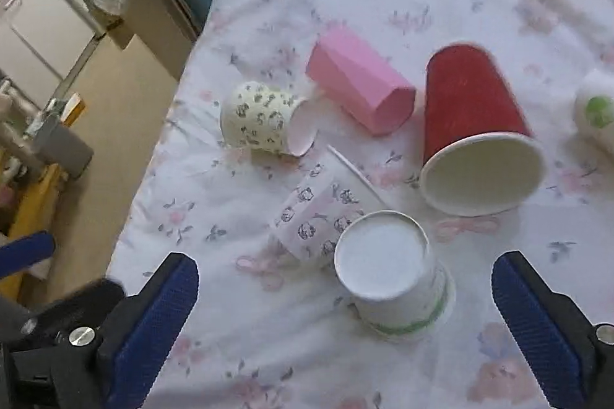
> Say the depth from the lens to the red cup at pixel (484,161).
23 cm
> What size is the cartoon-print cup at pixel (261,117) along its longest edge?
9 cm
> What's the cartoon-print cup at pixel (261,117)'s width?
6 cm
